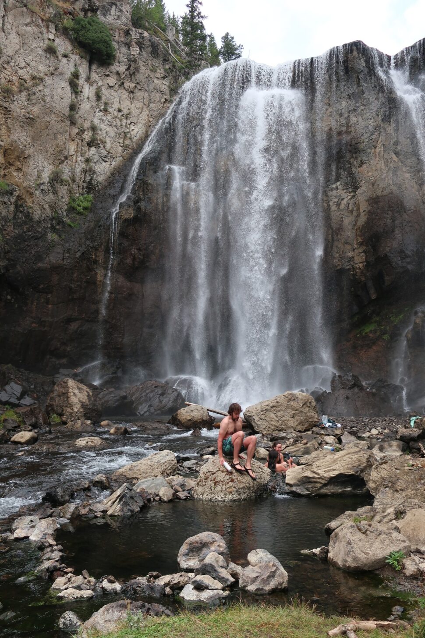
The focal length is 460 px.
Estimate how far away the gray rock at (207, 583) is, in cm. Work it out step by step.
Opposite edges: (190, 583), (222, 584)
Physical span: about 35.7 cm
Span in the image = sqrt((222 - 190)^2 + (584 - 583)^2) = 32 px
Distance = focal length * physical span / span in the image = 460 * 35.7 / 32 = 513.2 cm
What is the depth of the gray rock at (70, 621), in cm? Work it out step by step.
Opposite edges: (61, 615), (78, 629)
Physical span: about 21.6 cm
Span in the image = sqrt((78 - 61)^2 + (629 - 615)^2) = 22 px
Distance = focal length * physical span / span in the image = 460 * 21.6 / 22 = 451.6 cm
